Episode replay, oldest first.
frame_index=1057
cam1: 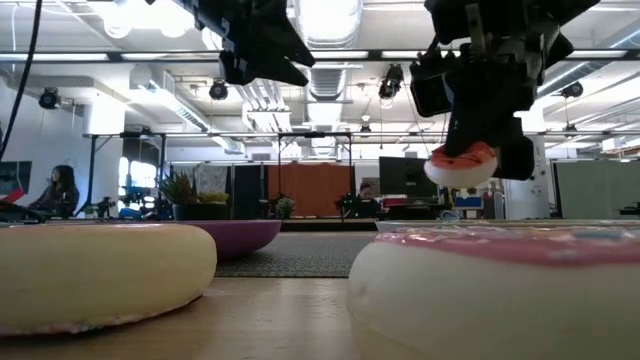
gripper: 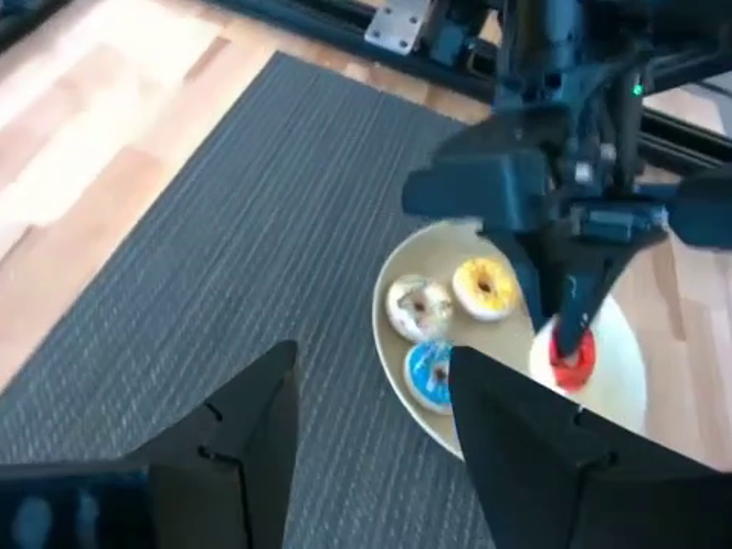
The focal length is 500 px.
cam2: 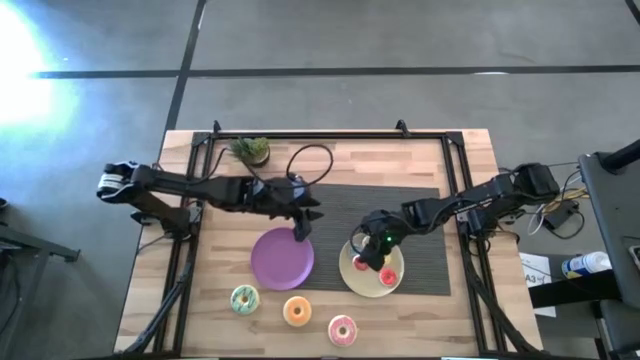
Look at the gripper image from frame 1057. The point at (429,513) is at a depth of 11.7 inches.
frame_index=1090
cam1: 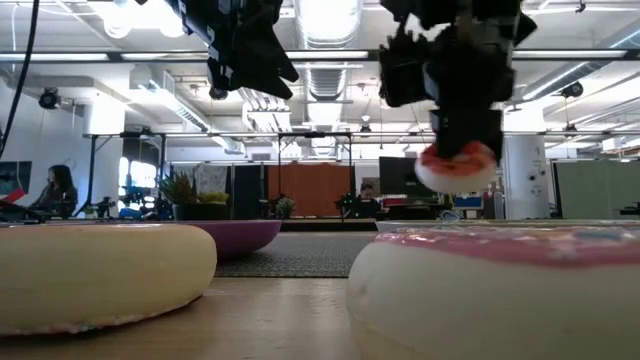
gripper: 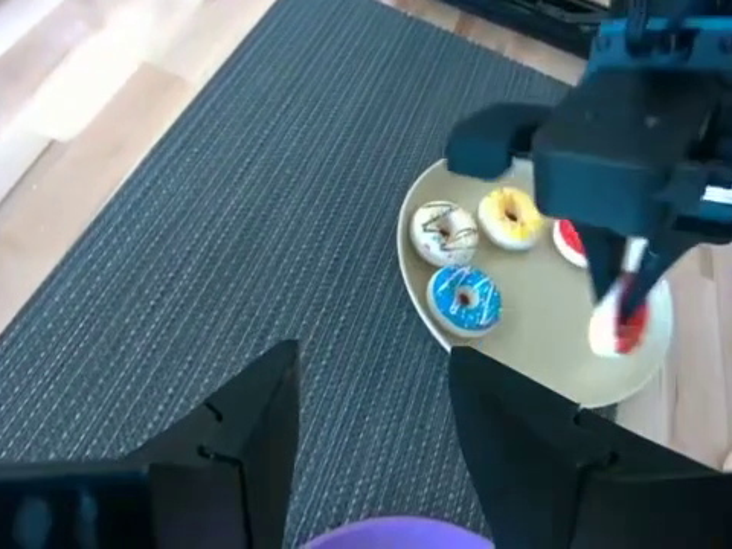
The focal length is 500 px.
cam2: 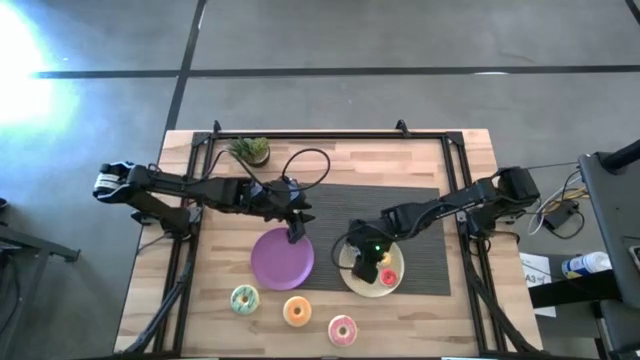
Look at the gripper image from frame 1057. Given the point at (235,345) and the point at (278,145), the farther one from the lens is the point at (278,145).
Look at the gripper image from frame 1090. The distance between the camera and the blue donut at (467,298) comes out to 12.8 inches.
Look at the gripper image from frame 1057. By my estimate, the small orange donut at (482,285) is 15.4 inches from the camera.
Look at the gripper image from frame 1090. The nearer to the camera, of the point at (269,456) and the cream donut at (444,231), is the point at (269,456).
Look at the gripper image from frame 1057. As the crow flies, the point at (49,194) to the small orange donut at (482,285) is 13.2 inches.
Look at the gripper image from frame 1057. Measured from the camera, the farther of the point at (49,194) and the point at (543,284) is the point at (49,194).
